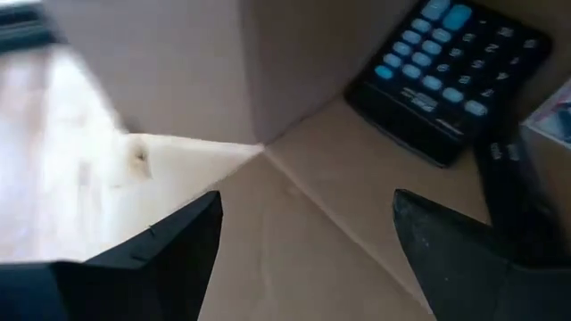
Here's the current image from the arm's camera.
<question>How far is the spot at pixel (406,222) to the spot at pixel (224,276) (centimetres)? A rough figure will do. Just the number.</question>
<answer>15</answer>
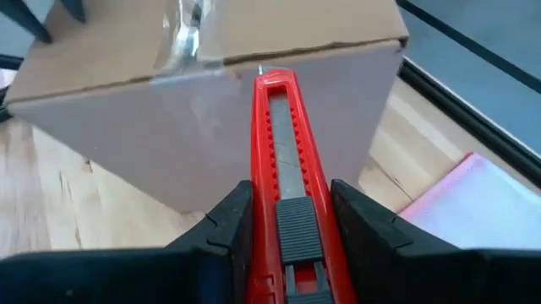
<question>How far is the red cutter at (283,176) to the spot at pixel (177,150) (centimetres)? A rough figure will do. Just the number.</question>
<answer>17</answer>
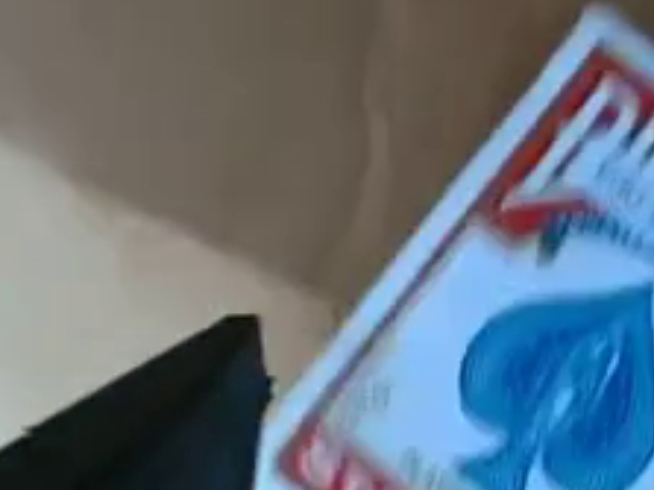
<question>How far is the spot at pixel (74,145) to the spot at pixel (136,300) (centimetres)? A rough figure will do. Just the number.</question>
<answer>3</answer>
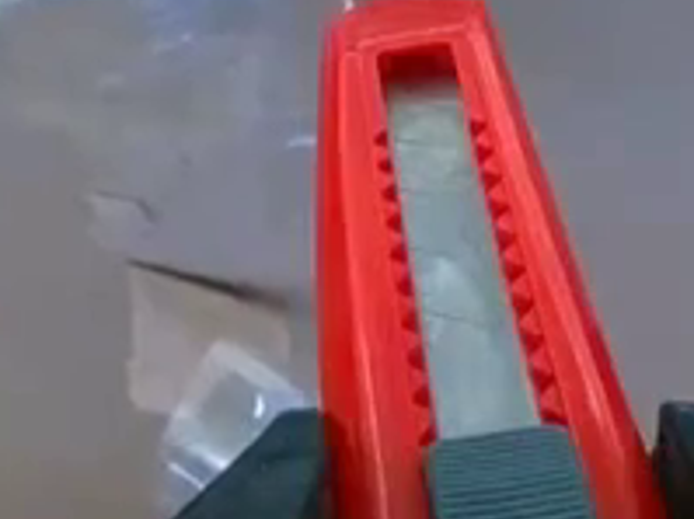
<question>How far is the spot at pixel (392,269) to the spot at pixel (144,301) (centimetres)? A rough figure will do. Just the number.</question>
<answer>14</answer>
